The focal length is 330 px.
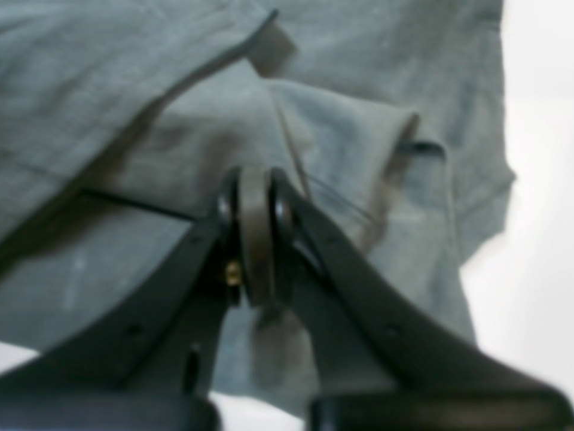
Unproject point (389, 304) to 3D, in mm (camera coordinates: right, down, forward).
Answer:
(20, 17, 64)

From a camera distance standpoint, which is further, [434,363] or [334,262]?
[334,262]

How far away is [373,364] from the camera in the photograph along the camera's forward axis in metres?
0.057

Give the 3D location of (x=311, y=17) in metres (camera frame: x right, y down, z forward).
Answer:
(0.010, -0.083, 0.138)

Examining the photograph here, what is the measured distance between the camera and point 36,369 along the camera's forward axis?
4.6 centimetres

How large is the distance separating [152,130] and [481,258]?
14.8 cm

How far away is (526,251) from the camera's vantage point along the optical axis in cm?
15.4

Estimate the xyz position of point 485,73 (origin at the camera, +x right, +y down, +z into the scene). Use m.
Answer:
(0.085, -0.061, 0.145)

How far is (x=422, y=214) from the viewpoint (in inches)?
5.02

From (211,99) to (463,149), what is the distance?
104 mm

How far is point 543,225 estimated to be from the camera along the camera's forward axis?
0.510ft

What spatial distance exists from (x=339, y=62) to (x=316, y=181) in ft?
0.184

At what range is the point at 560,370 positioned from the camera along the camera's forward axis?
6.16 inches

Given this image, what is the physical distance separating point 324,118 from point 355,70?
35 mm

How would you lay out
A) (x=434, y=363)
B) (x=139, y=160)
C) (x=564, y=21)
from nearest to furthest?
(x=434, y=363) < (x=139, y=160) < (x=564, y=21)

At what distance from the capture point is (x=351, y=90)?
14.0 cm

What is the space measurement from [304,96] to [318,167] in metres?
0.027

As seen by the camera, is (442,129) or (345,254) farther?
(442,129)

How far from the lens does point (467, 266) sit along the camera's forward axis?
0.151 metres

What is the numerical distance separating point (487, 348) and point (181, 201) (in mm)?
148

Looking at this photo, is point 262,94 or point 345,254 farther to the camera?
point 262,94

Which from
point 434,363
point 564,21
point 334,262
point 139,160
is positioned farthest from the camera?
point 564,21

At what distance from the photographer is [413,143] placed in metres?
0.129
